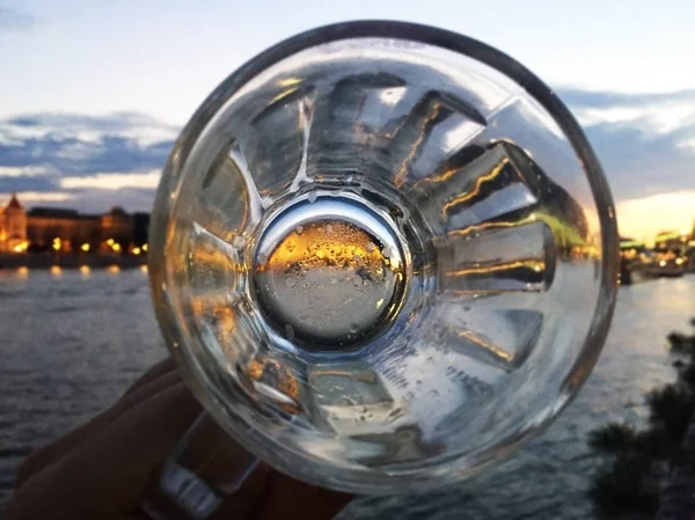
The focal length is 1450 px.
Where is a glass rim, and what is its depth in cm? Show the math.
Position in the image: (445, 44)
Opposite edges: (174, 152), (615, 270)
Size in the image = √((615 − 174)² + (270 − 152)²) = 457 px
Actual size ≈ 8.3 cm
Depth = focal length × actual size ÷ size in the image = 1450 × 8.3 ÷ 457 = 26.3 cm
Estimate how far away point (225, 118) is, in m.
0.265
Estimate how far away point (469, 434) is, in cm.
26.9
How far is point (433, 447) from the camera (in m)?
0.267
